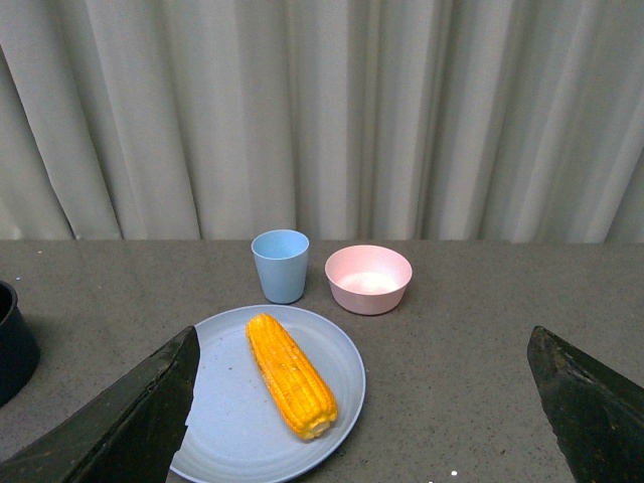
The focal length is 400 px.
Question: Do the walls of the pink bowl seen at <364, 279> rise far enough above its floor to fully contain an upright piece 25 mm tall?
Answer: yes

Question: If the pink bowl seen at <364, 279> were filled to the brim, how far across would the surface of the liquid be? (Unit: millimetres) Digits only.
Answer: 118

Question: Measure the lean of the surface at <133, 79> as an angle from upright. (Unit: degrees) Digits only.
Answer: 5

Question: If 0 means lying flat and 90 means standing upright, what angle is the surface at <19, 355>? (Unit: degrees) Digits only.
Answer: 88

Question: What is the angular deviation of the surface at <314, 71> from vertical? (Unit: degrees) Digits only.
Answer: 3

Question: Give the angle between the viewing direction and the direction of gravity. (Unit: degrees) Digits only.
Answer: 61

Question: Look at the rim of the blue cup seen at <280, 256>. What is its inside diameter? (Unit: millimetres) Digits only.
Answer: 71

